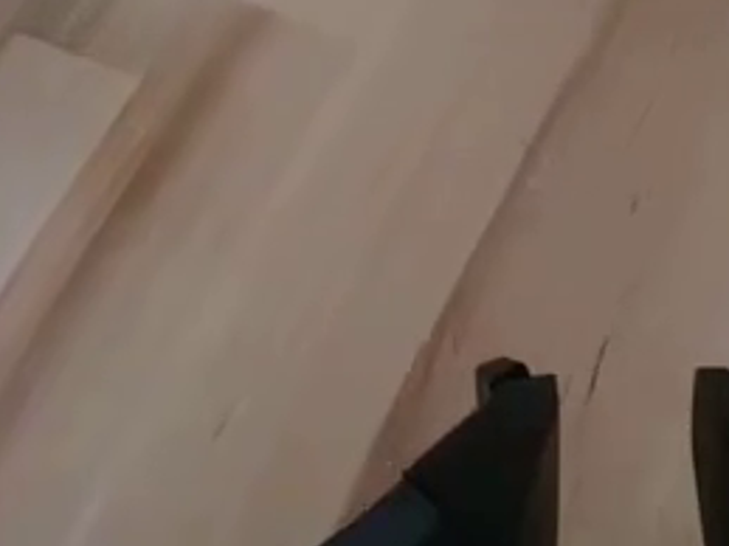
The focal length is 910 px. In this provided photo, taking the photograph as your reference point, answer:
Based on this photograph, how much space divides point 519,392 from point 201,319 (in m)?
0.11

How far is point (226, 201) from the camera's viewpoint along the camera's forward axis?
0.20 metres

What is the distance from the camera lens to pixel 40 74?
0.23m

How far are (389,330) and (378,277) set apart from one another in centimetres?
1.1

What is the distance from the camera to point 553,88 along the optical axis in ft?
0.60

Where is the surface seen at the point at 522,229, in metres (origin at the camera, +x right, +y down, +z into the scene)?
(0.031, -0.008, 0.174)

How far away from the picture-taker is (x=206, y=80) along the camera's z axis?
21.5 centimetres

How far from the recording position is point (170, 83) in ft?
0.71

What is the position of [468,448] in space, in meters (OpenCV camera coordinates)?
(0.009, 0.016, 0.081)

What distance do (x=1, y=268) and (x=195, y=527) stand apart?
76 mm

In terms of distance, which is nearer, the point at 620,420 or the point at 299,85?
the point at 620,420

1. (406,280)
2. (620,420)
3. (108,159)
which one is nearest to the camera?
(620,420)

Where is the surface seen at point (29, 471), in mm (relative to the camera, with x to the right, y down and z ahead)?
(-63, 38, 193)

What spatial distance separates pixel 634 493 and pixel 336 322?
6.6 centimetres

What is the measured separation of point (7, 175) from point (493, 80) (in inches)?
4.44

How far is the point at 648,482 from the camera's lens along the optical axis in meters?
0.15

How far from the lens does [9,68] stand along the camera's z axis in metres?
0.24

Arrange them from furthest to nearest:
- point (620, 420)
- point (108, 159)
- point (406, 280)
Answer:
point (108, 159) → point (406, 280) → point (620, 420)

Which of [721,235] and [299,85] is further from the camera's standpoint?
[299,85]

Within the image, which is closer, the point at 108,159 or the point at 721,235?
the point at 721,235

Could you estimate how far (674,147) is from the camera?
0.17 m

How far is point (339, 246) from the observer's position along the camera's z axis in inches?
7.37
